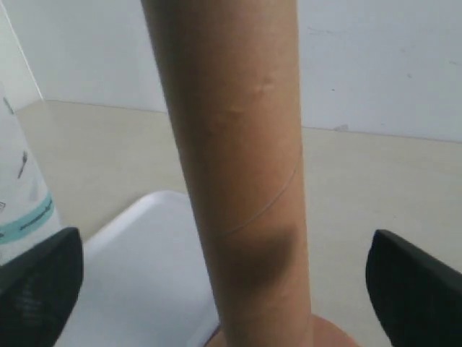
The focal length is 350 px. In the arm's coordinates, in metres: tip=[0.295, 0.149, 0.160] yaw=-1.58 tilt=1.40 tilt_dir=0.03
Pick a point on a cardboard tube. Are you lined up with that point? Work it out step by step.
Cardboard tube: pixel (227, 54)
Going straight down, the gripper lands: below the image
Offset right in the image ≈ 0.011 m
Offset up in the image ≈ 0.015 m
Image right, in the arm's axes = (cos(yaw), sin(yaw)) = (cos(-1.58), sin(-1.58)) = (-0.009, -1.000)
Image up, in the arm's axes = (-sin(yaw), cos(yaw)) = (1.000, -0.009)
Move = offset right · image right + offset up · image up = 0.011 · (-0.009, -1.000) + 0.015 · (1.000, -0.009) = (0.015, -0.011) m
Target = tip + move = (0.295, 0.149) + (0.015, -0.011) = (0.310, 0.138) m
Length of the move = √(0.015² + (-0.011)²) = 0.019 m
Lined up (within 0.02 m)? 0.019 < 0.02, so yes
